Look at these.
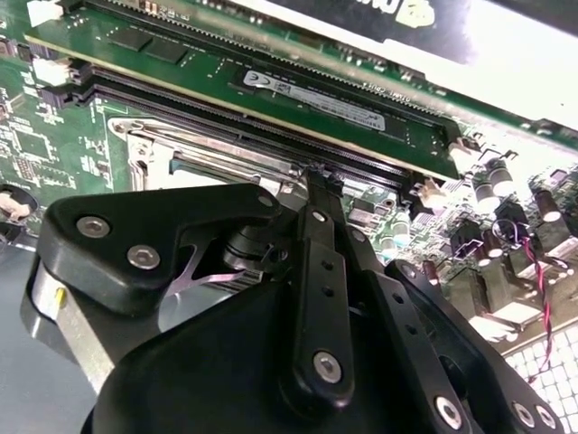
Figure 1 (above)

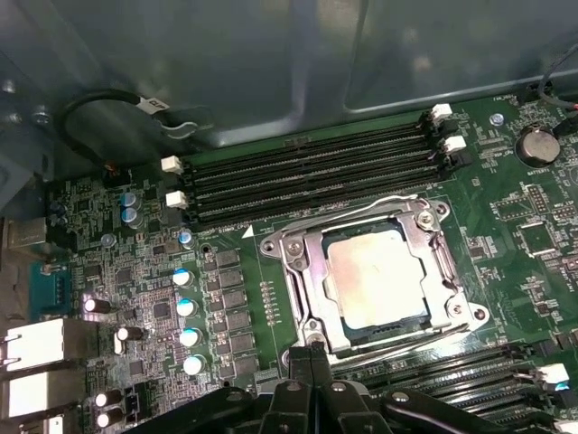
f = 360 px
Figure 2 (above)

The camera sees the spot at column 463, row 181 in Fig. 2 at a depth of 7.8 in.
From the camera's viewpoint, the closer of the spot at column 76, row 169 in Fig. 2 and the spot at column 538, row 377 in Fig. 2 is the spot at column 538, row 377 in Fig. 2.
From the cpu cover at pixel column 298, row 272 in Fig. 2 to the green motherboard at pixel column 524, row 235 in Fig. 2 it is 4.8 in.
